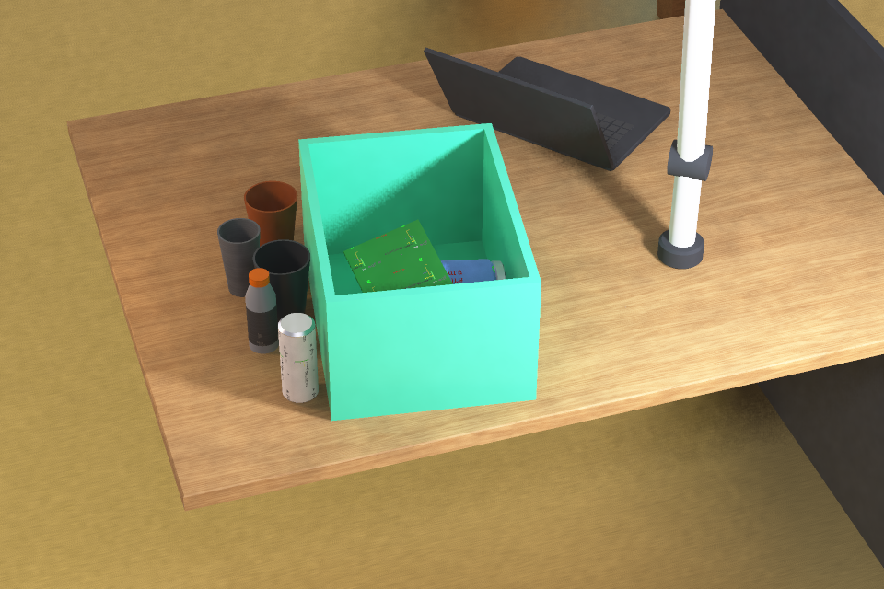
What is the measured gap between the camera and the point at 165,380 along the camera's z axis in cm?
279.1

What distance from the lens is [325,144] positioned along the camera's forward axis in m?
2.889

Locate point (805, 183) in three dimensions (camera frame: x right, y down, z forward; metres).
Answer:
(0.612, -0.187, 3.183)

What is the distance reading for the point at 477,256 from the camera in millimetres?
3020

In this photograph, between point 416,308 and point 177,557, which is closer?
point 416,308

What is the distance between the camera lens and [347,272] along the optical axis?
9.798ft

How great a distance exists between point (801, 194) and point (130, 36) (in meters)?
2.264

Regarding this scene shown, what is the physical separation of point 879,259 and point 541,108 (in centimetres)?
60.1

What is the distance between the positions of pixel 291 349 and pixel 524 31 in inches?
93.24

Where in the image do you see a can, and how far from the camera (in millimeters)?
(298,357), 2692 millimeters

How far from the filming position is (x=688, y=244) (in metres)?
2.986

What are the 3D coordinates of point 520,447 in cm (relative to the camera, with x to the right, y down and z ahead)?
(15.3, 29.8, 367.7)

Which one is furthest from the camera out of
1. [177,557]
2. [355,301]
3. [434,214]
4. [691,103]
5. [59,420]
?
[59,420]

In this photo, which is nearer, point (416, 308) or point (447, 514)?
point (416, 308)

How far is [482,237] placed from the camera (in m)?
3.049

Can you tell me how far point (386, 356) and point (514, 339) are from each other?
183 mm

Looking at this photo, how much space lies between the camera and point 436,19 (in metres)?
4.932

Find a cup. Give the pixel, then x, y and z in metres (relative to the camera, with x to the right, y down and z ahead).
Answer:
(238, 252), at (-0.309, -0.064, 2.878)

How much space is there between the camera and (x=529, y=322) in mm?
2664
